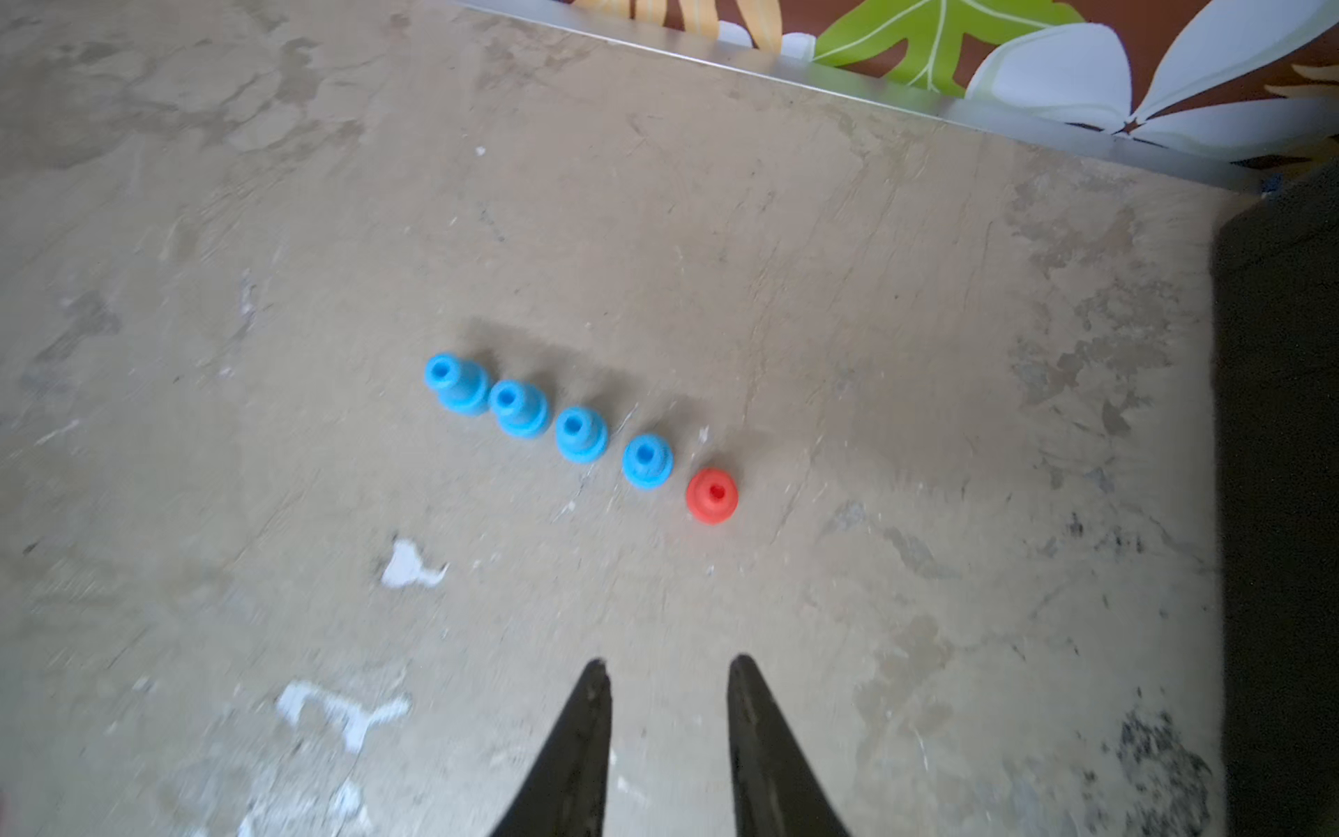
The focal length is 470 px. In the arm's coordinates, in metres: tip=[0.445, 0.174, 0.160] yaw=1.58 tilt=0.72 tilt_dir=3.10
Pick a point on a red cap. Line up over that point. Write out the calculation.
Red cap: pixel (713, 495)
Where the gripper would land: (656, 604)
Error right in the image ≈ 0.024 m
Error up in the image ≈ 0.048 m
Image right, in the arm's axes = (cos(yaw), sin(yaw)) = (cos(1.58), sin(1.58)) = (-0.009, 1.000)
Image up, in the arm's axes = (-sin(yaw), cos(yaw)) = (-1.000, -0.009)
Move = error right * image right + error up * image up = 0.024 * (-0.009, 1.000) + 0.048 * (-1.000, -0.009) = (-0.048, 0.024) m
New position = tip + move = (0.445, 0.174) + (-0.048, 0.024) = (0.397, 0.198) m
Length of the move = sqrt((-0.048)^2 + 0.024^2) = 0.054 m
Already lined up (within 0.02 m)? 0.054 >= 0.02, so no
